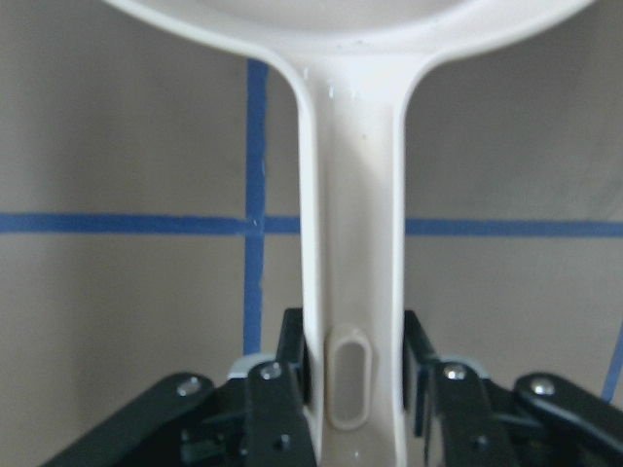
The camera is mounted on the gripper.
Q: How far would I have to move to get from the spot at (556, 185) to the spot at (558, 116) in a straight line?
[A] 8 cm
[B] 4 cm
A: B
Q: So how far away from us is the spot at (558, 116) in this picture?
[A] 13 cm
[B] 25 cm
A: B
Q: What's the camera's distance to the spot at (551, 36)?
[A] 24 cm
[B] 44 cm
A: A
Q: How far into the scene is the spot at (556, 185), counting from the camera?
[A] 26 cm
[B] 15 cm
A: A
Q: I want to know how far the spot at (245, 138) is from the spot at (348, 181).
[A] 9 cm
[B] 15 cm
A: A
Q: the depth at the spot at (113, 63)?
[A] 43 cm
[B] 21 cm
A: B
